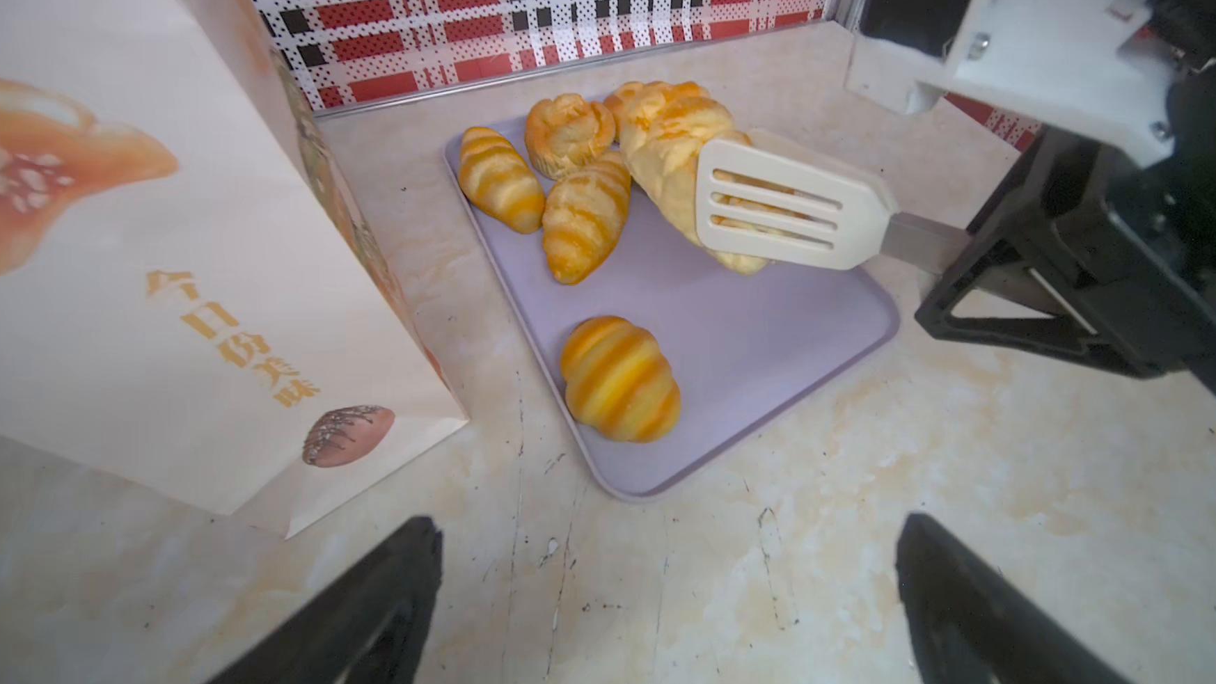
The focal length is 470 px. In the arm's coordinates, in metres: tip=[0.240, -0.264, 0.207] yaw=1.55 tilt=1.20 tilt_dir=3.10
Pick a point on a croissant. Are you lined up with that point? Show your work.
Croissant: pixel (498, 181)
Spot straight below the gripper: (637, 658)
Offset right in the image ~ -0.129 m
Offset up in the image ~ 0.295 m
Image right, in the arm's axes = (cos(yaw), sin(yaw)) = (cos(1.55), sin(1.55)) = (0.021, 1.000)
Image up, in the arm's axes = (-sin(yaw), cos(yaw)) = (-1.000, 0.021)
Move = offset right * image right + offset up * image up = -0.129 * (0.021, 1.000) + 0.295 * (-1.000, 0.021) = (-0.298, -0.123) m
New position = tip + move = (0.240, -0.264) + (-0.298, -0.123) = (-0.058, -0.387) m
Length of the move = sqrt((-0.298)**2 + (-0.123)**2) = 0.322 m
Lined up (within 0.02 m)? 0.322 >= 0.02, so no
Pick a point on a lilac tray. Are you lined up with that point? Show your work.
Lilac tray: pixel (757, 338)
Spot straight below the gripper: (637, 658)
Offset right in the image ~ 0.085 m
Offset up in the image ~ 0.184 m
Image right, in the arm's axes = (cos(yaw), sin(yaw)) = (cos(1.55), sin(1.55)) = (0.021, 1.000)
Image up, in the arm's axes = (-sin(yaw), cos(yaw)) = (-1.000, 0.021)
Move = offset right * image right + offset up * image up = 0.085 * (0.021, 1.000) + 0.184 * (-1.000, 0.021) = (-0.182, 0.089) m
New position = tip + move = (0.240, -0.264) + (-0.182, 0.089) = (0.058, -0.175) m
Length of the move = sqrt((-0.182)**2 + 0.089**2) = 0.203 m
Lined up (within 0.02 m)? 0.203 >= 0.02, so no
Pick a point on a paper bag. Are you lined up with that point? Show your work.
Paper bag: pixel (205, 355)
Spot straight below the gripper: (637, 658)
Offset right in the image ~ -0.165 m
Offset up in the image ~ 0.072 m
Image right, in the arm's axes = (cos(yaw), sin(yaw)) = (cos(1.55), sin(1.55)) = (0.021, 1.000)
Image up, in the arm's axes = (-sin(yaw), cos(yaw)) = (-1.000, 0.021)
Move = offset right * image right + offset up * image up = -0.165 * (0.021, 1.000) + 0.072 * (-1.000, 0.021) = (-0.075, -0.163) m
New position = tip + move = (0.240, -0.264) + (-0.075, -0.163) = (0.165, -0.427) m
Length of the move = sqrt((-0.075)**2 + (-0.163)**2) = 0.179 m
Lined up (within 0.02 m)? 0.179 >= 0.02, so no
